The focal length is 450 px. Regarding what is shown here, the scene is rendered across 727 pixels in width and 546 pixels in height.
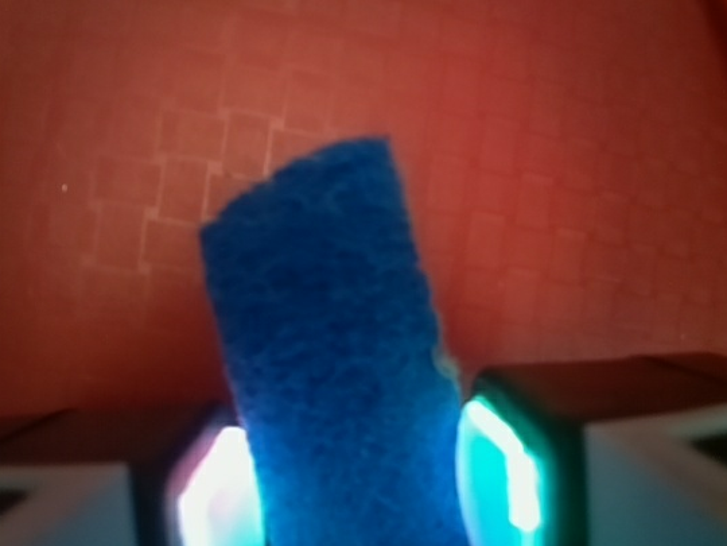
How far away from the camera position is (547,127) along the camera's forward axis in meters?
0.080

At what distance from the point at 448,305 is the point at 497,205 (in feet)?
0.065

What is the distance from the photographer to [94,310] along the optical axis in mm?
67

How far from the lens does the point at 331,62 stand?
2.83 inches

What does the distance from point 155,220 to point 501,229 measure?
5.8cm

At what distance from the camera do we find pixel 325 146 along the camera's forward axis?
0.072 meters

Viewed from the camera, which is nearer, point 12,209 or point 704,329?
point 12,209

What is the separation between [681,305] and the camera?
88 millimetres

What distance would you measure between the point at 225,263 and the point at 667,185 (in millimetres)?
85

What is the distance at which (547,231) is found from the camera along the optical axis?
0.081 meters

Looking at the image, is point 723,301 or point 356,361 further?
point 723,301

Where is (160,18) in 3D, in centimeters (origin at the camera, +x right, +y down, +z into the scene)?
(-3.2, -4.0, 6.6)

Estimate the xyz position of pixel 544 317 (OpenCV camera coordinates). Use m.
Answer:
(0.034, 0.008, 0.082)

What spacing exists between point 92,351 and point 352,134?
54 mm

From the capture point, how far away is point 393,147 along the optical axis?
0.244ft

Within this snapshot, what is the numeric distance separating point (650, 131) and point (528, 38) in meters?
0.031

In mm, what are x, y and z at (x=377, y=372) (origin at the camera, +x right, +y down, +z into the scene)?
(2, 15, 65)

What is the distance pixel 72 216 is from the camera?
0.066m

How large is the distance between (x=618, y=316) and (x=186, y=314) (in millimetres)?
79

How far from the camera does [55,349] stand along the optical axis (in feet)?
0.216
